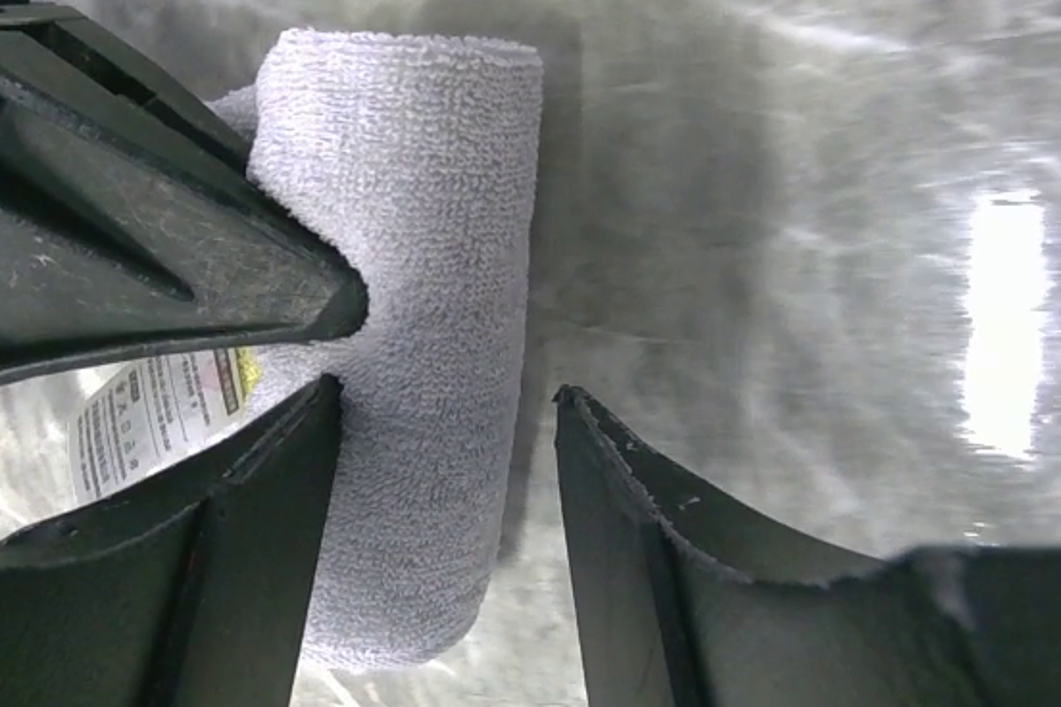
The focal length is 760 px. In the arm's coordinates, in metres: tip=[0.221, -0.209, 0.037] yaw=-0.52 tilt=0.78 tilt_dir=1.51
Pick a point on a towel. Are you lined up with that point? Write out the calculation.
Towel: at (396, 143)
Going straight down, the gripper lands at: (444, 401)
Offset right in the picture ≈ -0.004 m
Offset up in the picture ≈ 0.049 m
Picture right, in the arm's axes = (cos(yaw), sin(yaw)) = (cos(-0.52), sin(-0.52)) = (0.868, -0.497)
Picture up, in the arm's axes = (-sin(yaw), cos(yaw)) = (0.497, 0.868)
Move = offset right × picture right + offset up × picture up = -0.004 × (0.868, -0.497) + 0.049 × (0.497, 0.868) = (0.021, 0.045) m
New position = tip + move = (0.221, -0.209) + (0.021, 0.045) = (0.242, -0.164) m
Length of the move = √(0.021² + 0.045²) = 0.050 m
Lined up (within 0.02 m)? 0.050 ≥ 0.02, so no
